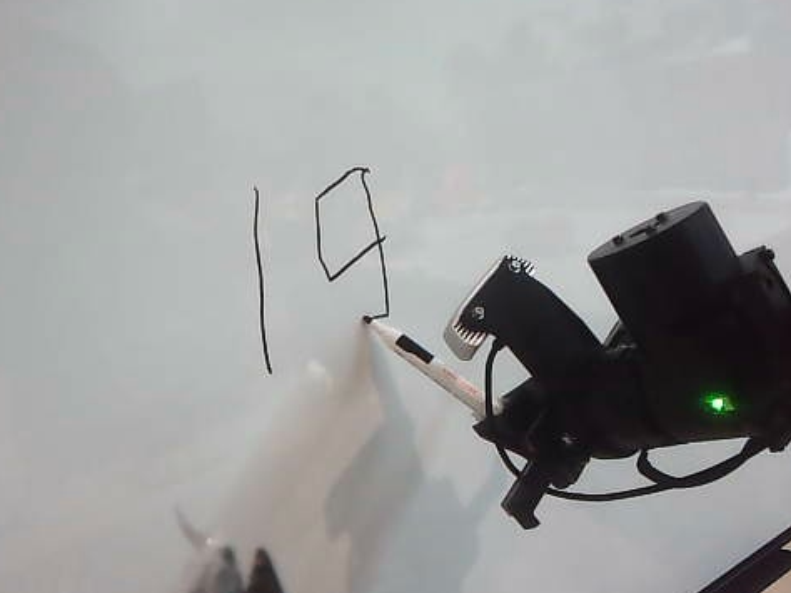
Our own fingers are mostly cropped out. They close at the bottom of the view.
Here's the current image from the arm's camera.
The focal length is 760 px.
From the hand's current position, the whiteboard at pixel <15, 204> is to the left.
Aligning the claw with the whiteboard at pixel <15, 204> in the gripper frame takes 16.6 cm left and 10.0 cm down.
